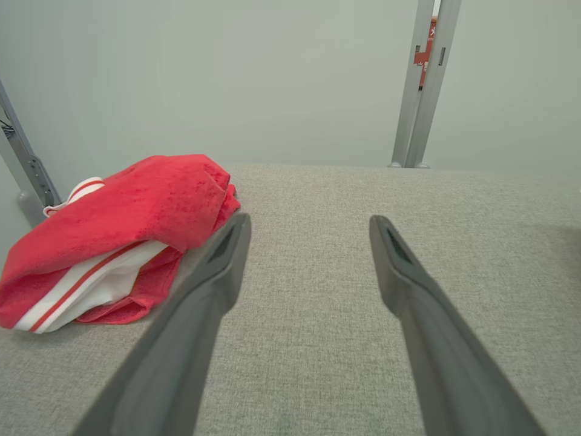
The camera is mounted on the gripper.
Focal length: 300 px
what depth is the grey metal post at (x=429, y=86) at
Estimated at 24 inches.
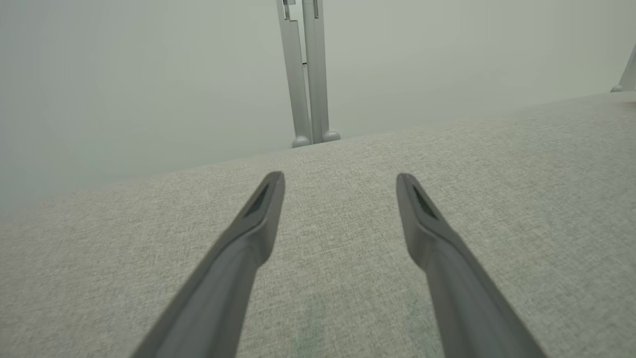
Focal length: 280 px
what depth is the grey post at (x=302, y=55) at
Estimated at 20 inches.
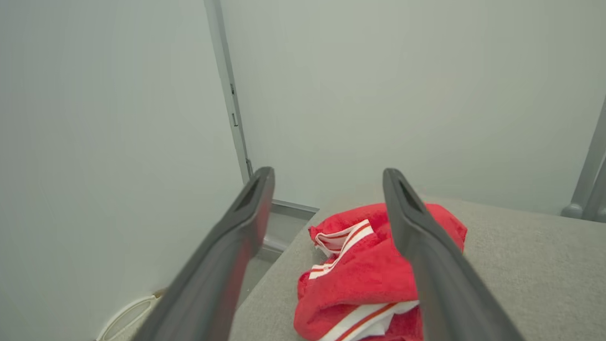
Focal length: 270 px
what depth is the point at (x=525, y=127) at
Estimated at 23 inches.
